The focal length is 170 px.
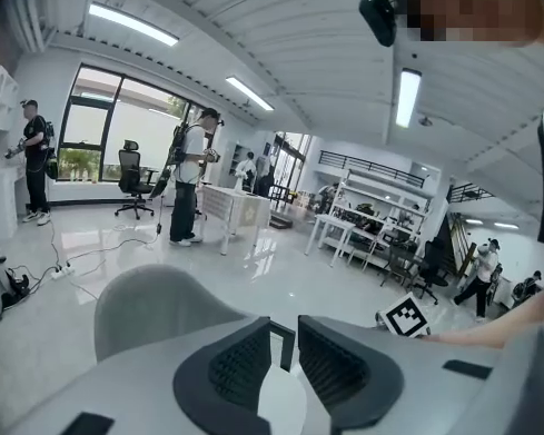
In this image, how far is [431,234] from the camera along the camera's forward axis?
2.528 meters

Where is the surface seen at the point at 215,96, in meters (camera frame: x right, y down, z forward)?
(-1.326, -2.813, 3.445)

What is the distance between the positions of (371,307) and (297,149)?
453.8cm

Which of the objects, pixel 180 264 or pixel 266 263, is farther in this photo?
pixel 266 263

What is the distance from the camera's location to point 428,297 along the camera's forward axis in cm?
212.5

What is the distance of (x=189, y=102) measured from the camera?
3339mm

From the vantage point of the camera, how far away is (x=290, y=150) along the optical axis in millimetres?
4821

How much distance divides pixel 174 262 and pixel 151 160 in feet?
9.036

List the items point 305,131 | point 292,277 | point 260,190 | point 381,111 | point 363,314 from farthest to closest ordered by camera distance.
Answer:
point 260,190, point 305,131, point 381,111, point 292,277, point 363,314

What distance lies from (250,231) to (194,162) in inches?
66.39

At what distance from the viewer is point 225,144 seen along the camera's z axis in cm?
409.6

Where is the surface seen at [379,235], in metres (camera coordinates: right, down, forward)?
(2.173, 0.318, 2.979)

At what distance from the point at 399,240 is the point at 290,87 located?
3.564 metres

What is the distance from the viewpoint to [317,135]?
3.907 metres

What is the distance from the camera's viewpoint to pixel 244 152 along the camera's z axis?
4231mm

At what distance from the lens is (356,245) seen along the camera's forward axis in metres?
3.168

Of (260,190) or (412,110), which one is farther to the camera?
(260,190)

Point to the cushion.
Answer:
(283, 405)
